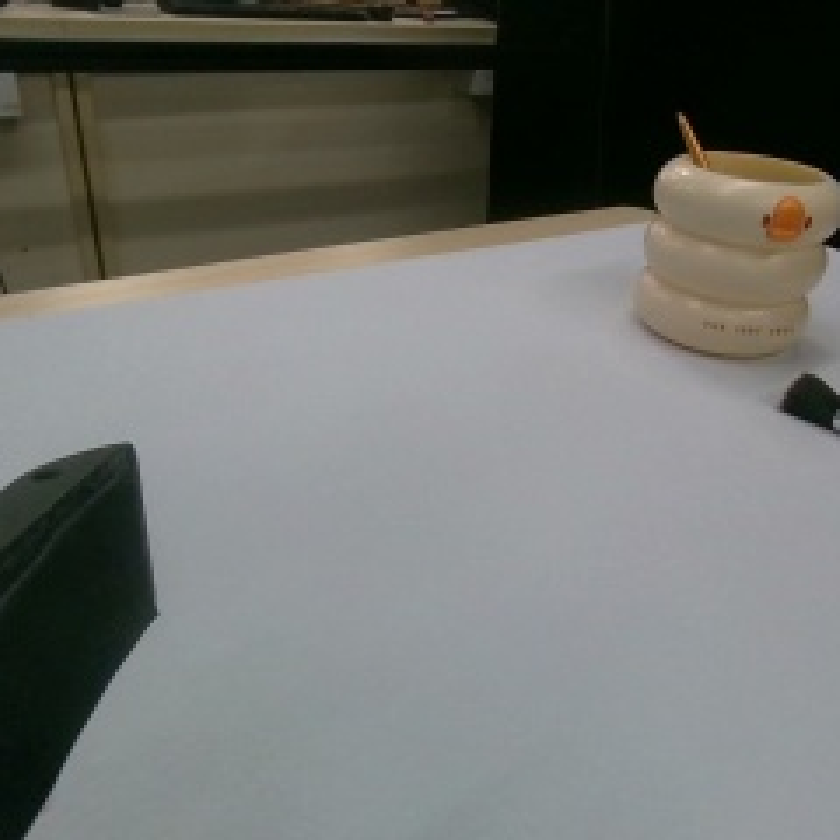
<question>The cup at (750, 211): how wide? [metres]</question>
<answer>0.098 m</answer>
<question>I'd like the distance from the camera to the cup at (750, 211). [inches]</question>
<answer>15.3 in</answer>
